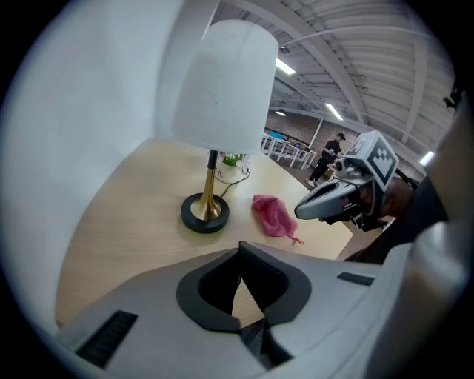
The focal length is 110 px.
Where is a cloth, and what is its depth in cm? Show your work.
Location: (274, 215)
Opposite edges: (263, 228), (289, 214)
Size in pixels = sqrt((289 - 263)^2 + (228 - 214)^2) = 30 px
Physical size ≈ 8.6 cm
Depth = focal length * physical size / size in pixels = 110 * 8.6 / 30 = 31.5 cm
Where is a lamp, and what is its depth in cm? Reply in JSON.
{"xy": [221, 89], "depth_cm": 9.9}
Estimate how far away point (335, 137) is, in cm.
369.5
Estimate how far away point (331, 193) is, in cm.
14.0
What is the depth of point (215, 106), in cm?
10.7
